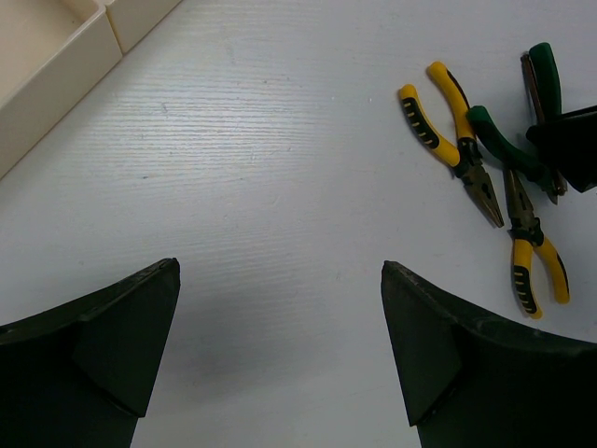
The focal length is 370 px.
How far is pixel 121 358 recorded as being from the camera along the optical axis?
102 mm

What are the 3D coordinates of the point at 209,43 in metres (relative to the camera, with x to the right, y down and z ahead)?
(-0.061, -0.137, 0.270)

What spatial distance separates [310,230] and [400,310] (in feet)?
0.609

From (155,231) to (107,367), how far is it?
185 millimetres

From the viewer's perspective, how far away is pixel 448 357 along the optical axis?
84mm

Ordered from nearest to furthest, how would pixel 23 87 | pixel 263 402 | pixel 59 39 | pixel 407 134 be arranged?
pixel 23 87 → pixel 59 39 → pixel 263 402 → pixel 407 134

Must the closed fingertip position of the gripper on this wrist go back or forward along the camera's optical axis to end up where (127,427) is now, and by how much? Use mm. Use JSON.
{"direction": "back", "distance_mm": 44}

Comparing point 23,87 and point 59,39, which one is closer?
point 23,87

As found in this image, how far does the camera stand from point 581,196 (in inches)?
15.44

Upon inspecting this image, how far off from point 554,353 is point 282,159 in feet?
0.843

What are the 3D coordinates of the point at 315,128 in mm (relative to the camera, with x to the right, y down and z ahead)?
(20, -81, 299)

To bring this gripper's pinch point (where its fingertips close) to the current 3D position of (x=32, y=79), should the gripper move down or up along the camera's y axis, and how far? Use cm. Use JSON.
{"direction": "up", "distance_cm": 8.9}

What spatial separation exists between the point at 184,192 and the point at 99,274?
0.274ft

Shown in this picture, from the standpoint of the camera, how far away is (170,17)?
10.28 inches

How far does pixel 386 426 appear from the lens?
1.114 ft

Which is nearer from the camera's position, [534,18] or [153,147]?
[153,147]

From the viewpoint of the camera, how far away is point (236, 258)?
287 mm

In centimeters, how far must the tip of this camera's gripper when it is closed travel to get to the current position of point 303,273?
15.8

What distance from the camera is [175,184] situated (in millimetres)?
270

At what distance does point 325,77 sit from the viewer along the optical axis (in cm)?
29.8

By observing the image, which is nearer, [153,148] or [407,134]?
[153,148]

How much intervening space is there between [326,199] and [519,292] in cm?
22.8

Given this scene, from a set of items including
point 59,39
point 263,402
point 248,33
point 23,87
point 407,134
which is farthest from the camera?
point 407,134

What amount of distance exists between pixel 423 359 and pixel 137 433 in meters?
0.260

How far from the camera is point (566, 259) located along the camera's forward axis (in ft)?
1.286

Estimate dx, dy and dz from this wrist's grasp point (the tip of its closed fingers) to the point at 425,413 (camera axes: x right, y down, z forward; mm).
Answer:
(42, 34, -51)

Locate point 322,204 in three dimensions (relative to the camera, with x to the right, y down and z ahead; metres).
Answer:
(0.026, -0.019, 0.305)
